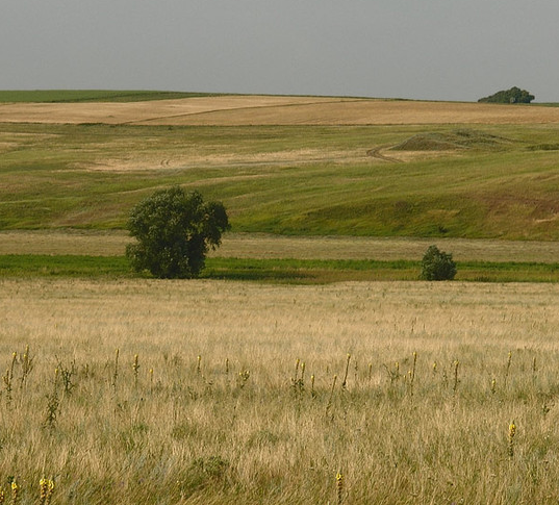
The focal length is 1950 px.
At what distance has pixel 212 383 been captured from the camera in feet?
68.3

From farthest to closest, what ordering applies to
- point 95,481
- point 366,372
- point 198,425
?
point 366,372 > point 198,425 > point 95,481

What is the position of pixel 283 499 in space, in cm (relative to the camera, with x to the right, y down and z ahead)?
(2, 139, 1100)

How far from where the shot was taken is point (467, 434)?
48.4 ft

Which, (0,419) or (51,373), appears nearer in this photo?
(0,419)

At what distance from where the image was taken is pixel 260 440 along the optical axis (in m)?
14.2

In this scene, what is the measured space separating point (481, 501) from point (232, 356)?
54.0 ft

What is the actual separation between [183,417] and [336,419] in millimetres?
1324

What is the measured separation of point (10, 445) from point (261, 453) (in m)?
1.82

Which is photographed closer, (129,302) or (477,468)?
(477,468)

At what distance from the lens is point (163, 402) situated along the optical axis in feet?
59.5

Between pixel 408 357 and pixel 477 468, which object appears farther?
pixel 408 357

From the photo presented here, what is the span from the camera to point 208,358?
27.5 metres

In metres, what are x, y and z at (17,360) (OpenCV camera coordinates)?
(-3.45, 1.42, 25.69)

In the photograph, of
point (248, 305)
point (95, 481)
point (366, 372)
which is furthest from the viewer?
point (248, 305)

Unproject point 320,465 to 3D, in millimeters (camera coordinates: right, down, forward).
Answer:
(261, 1374, 12556)

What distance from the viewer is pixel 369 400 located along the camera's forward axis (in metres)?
19.0

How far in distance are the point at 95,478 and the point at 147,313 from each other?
1971 inches

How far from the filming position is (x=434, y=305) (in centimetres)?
7044

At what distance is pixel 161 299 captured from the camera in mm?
80016

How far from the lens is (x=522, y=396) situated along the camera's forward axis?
20.3 metres

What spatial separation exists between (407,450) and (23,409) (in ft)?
14.2

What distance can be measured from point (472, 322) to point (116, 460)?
41.2 m
